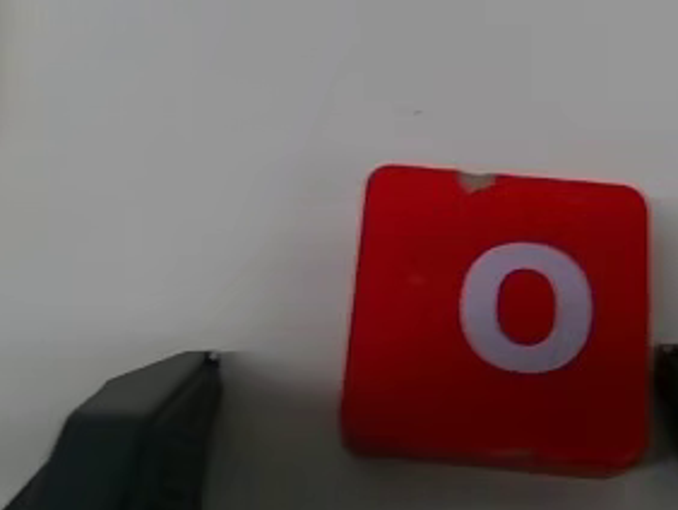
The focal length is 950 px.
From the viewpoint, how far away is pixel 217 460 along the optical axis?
4.07 inches

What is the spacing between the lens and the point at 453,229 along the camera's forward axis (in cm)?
10.2

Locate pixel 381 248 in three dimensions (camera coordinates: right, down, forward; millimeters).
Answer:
(5, -1, 102)

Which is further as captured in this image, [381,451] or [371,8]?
[371,8]

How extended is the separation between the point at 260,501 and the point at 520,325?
0.034 m

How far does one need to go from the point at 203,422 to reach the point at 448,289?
0.096ft

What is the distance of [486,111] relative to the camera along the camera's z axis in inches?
4.76

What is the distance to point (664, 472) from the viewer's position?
10.4 centimetres

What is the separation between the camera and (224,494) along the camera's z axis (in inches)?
4.02

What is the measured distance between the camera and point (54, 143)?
0.384 ft

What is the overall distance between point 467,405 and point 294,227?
32mm

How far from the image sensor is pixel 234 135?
0.387 feet

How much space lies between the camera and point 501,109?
0.121m

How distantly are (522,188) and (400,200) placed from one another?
14mm

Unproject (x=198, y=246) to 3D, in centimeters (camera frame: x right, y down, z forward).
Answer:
(-1.7, -0.1, 11.3)

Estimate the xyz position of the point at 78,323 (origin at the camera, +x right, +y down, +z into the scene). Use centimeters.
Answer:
(-3.0, 0.8, 10.9)

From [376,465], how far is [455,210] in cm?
2.9

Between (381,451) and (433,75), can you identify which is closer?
(381,451)

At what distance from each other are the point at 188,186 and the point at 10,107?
25 millimetres

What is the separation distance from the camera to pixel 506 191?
0.342 feet
